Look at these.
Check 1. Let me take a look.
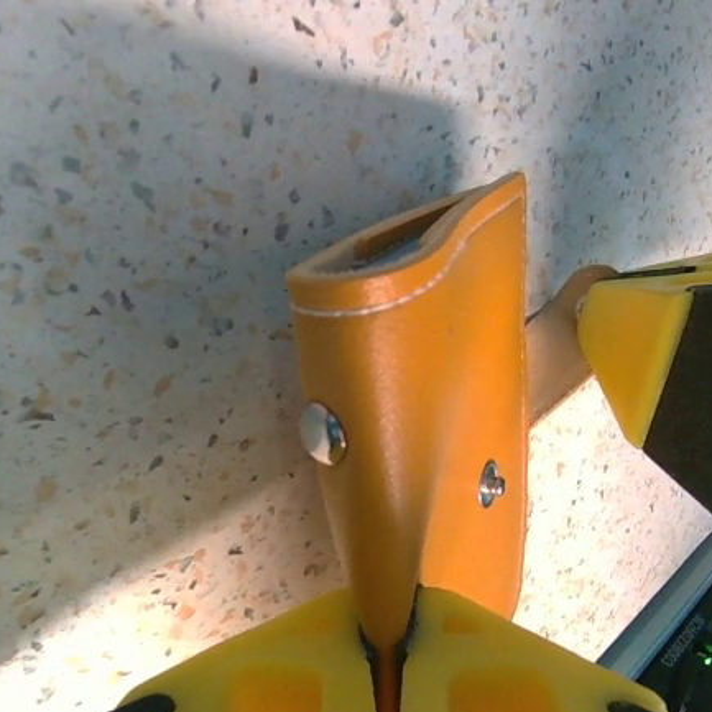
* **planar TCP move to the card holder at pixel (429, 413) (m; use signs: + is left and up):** (-0.005, +0.036)
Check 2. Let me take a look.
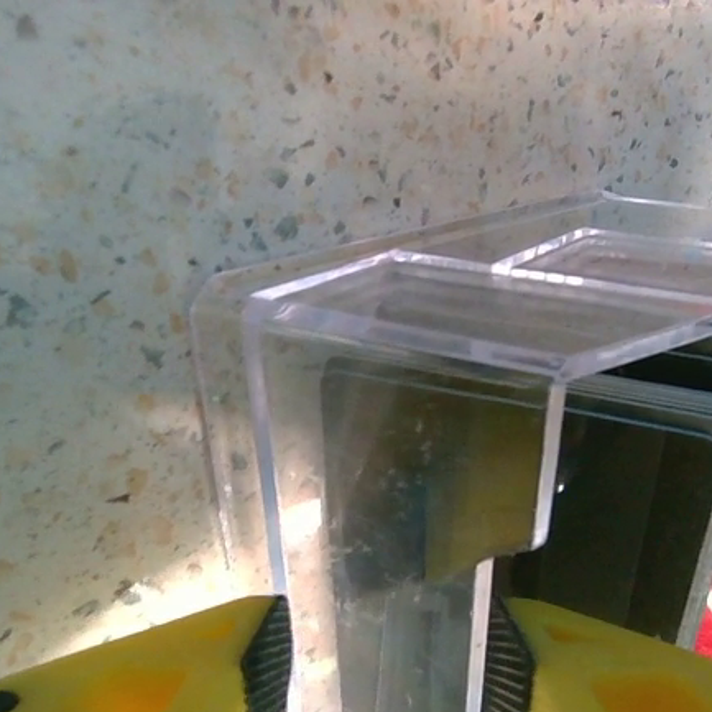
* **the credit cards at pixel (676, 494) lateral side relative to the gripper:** right
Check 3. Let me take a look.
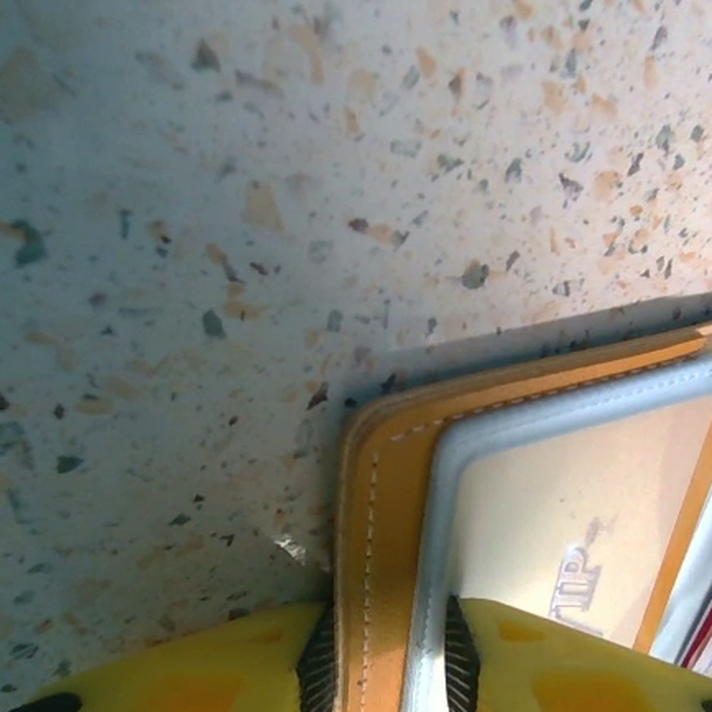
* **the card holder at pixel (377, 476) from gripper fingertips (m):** 0.031
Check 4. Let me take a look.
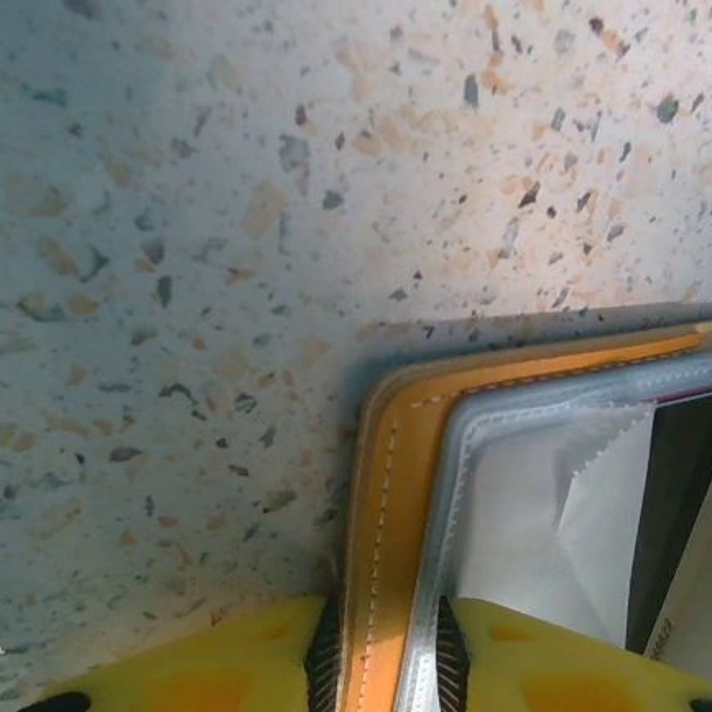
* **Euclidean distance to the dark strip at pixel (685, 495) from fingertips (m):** 0.053
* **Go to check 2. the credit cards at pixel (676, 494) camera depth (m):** 0.078
